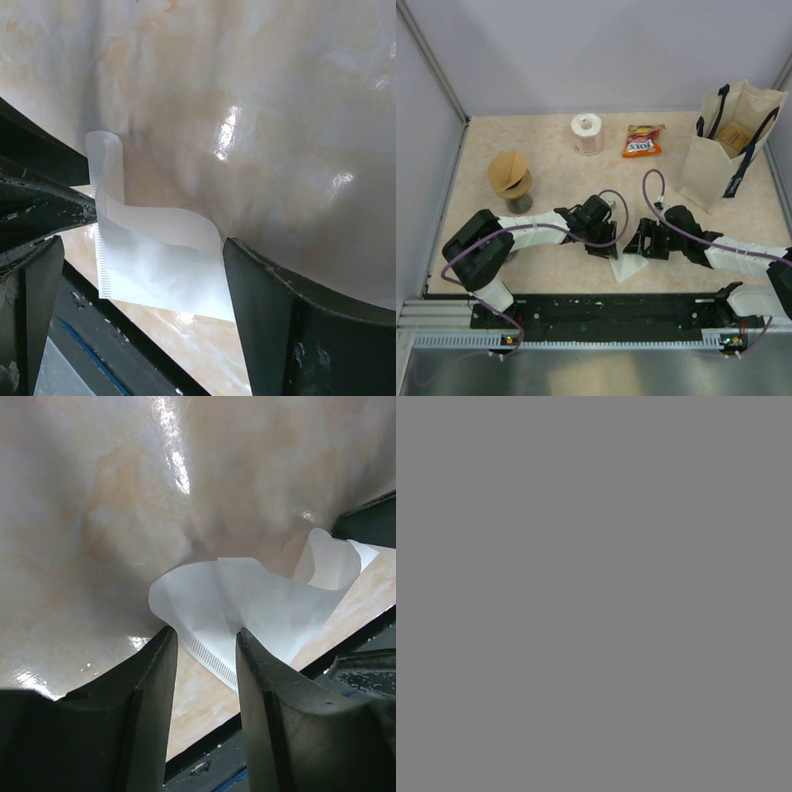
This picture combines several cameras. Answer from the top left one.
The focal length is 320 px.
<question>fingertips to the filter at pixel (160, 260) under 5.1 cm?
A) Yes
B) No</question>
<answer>A</answer>
